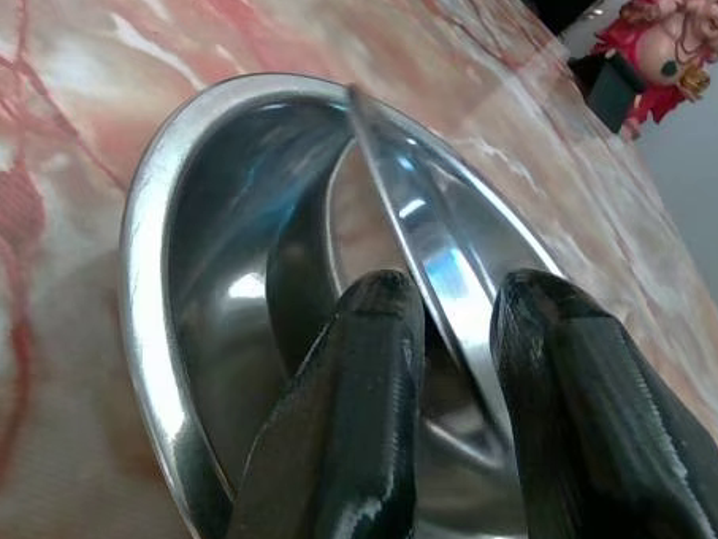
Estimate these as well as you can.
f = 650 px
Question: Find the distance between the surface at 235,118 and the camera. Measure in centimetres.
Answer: Roughly 16cm from the viewpoint.

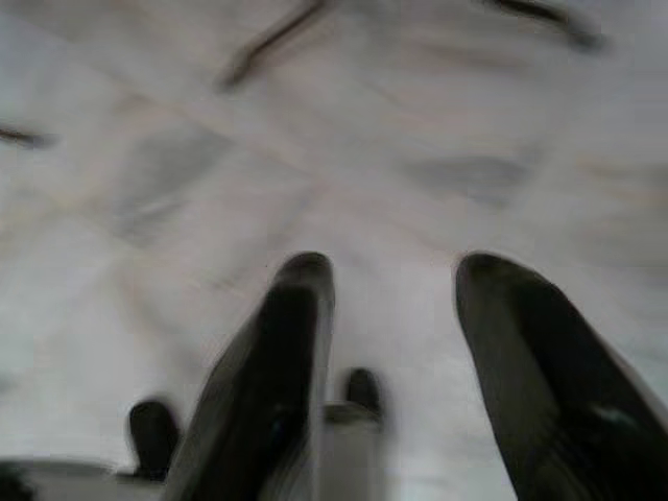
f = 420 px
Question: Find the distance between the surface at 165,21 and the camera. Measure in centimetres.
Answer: Roughly 84cm from the viewpoint.

